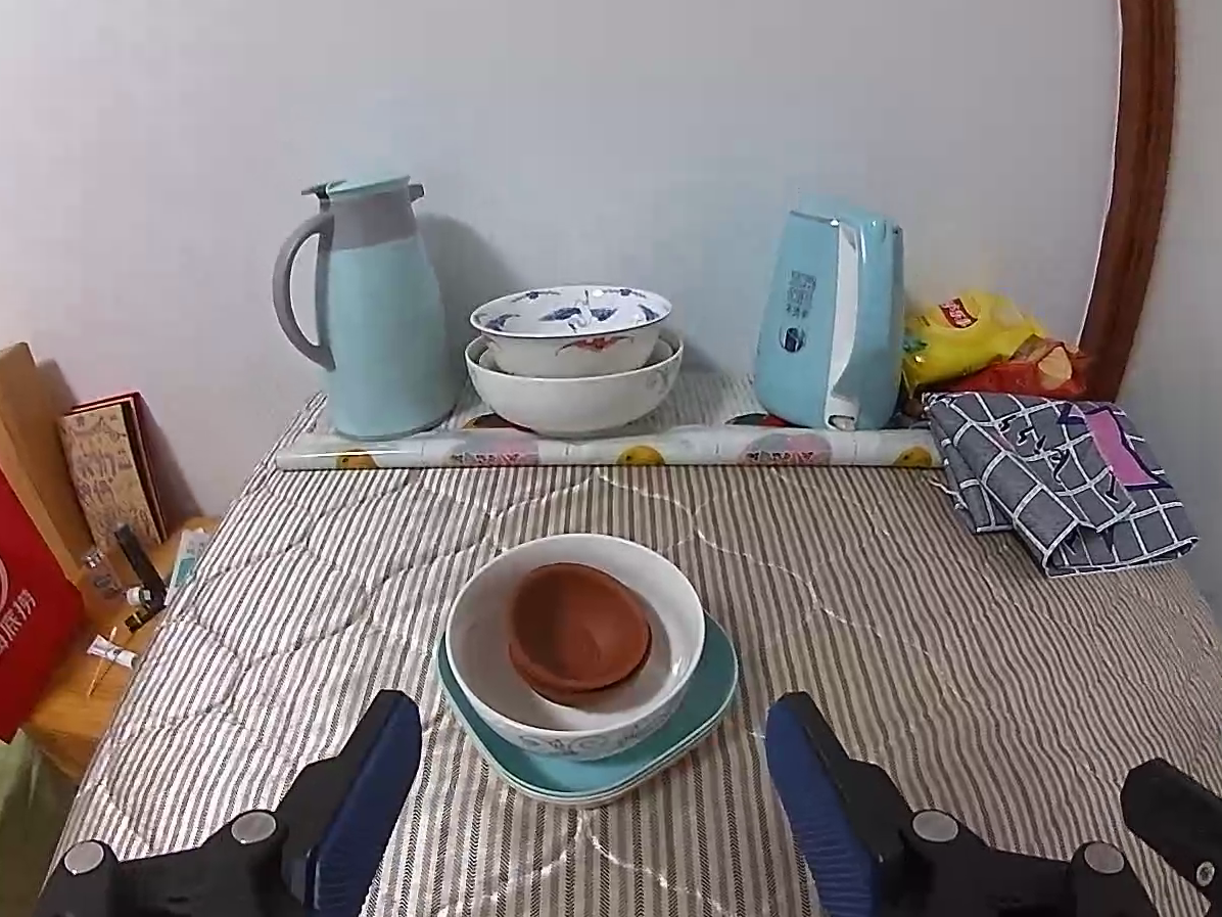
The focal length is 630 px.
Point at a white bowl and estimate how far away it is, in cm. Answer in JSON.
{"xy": [538, 731], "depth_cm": 25.3}
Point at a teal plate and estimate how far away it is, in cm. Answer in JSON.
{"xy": [566, 782], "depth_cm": 27.0}
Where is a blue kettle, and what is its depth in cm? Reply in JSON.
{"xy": [379, 316], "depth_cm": 49.9}
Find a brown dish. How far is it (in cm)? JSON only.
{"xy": [578, 634], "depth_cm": 31.8}
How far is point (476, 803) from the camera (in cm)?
29.7
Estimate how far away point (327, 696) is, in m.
0.35
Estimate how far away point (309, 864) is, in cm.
7.1
